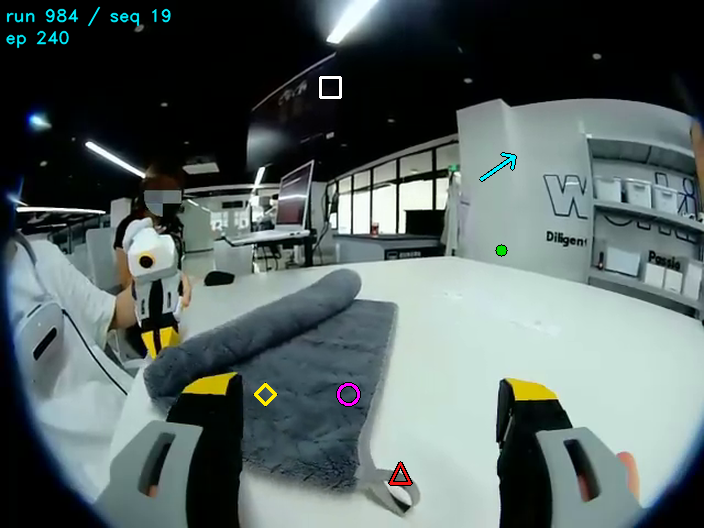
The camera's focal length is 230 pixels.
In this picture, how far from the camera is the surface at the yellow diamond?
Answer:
It's about 17.1cm away.
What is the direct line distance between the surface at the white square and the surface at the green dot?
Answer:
approx 247.1cm
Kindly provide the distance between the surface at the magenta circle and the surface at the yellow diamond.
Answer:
My estimate is 7.3cm.
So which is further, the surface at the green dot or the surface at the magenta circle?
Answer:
My answer is the surface at the green dot.
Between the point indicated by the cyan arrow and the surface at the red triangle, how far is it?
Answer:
About 292.1cm apart.
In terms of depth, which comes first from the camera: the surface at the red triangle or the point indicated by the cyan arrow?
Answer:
Closer: the surface at the red triangle
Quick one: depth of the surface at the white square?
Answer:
Around 54.9cm.
